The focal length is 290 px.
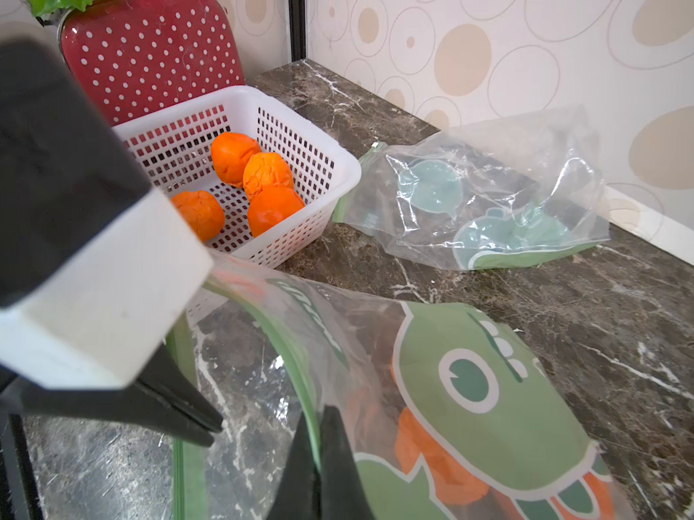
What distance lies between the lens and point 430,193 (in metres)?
0.386

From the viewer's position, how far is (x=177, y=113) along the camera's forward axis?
0.367 metres

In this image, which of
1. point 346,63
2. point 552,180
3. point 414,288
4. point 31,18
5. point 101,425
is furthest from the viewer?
point 346,63

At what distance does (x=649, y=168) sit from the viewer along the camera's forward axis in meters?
0.459

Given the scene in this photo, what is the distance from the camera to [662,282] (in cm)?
41.6

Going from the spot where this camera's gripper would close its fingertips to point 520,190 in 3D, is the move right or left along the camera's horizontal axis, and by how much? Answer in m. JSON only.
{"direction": "right", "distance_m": 0.187}

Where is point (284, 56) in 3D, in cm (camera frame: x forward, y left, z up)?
(76.2, 17.1, 50.9)

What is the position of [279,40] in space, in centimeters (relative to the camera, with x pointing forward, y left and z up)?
(73.0, 17.6, 52.5)

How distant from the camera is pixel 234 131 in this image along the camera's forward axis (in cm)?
43.2

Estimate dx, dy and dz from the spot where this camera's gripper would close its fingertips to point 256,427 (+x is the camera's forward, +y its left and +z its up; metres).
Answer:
(0.169, 0.076, -0.095)

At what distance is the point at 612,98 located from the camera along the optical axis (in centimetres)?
44.4

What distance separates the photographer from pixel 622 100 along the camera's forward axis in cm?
44.0

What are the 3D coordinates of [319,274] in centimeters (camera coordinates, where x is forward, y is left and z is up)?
(36.9, 3.7, -1.7)

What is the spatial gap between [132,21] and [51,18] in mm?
90

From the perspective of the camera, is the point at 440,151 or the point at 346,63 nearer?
the point at 440,151

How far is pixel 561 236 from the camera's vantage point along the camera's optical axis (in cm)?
31.5

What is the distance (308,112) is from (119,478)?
0.593 metres

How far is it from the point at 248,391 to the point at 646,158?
60.6 centimetres

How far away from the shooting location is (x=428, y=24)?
21.62 inches

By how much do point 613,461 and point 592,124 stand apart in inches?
16.78

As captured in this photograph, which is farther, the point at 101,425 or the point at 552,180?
the point at 552,180

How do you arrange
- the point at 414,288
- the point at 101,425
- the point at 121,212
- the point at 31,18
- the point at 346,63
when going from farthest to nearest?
the point at 346,63, the point at 31,18, the point at 414,288, the point at 101,425, the point at 121,212

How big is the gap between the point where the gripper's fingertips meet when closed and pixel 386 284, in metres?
0.283

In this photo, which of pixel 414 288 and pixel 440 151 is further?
pixel 440 151

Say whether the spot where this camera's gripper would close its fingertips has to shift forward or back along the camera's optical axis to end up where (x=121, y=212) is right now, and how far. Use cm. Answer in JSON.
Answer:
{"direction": "back", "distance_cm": 5.0}

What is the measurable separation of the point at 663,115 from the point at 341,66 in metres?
0.585

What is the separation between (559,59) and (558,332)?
376mm
